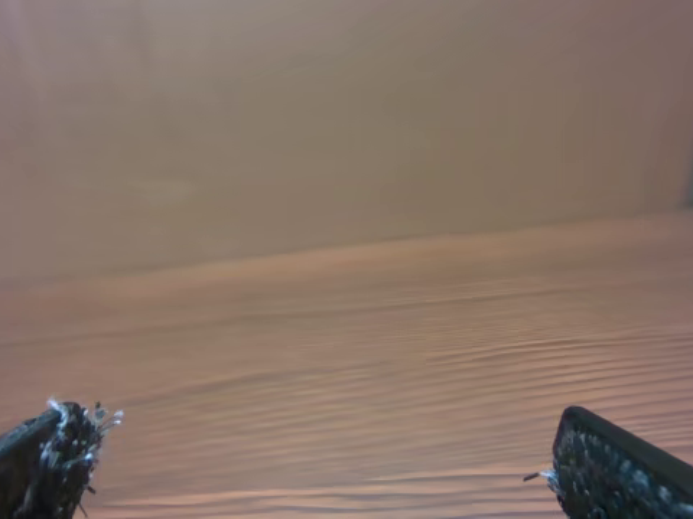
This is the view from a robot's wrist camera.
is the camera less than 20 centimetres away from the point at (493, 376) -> No.
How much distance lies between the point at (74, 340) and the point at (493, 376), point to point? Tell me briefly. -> Around 42.0 centimetres.
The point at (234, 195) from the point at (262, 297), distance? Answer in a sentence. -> The distance is about 15.7 centimetres.
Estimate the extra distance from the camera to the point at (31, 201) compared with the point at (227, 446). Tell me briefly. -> Looks like 25.9 centimetres.
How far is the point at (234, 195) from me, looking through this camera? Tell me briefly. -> About 60.8 centimetres.
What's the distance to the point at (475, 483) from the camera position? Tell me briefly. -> Around 29.5 centimetres.
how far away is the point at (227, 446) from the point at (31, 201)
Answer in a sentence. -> It's about 47.0 centimetres.
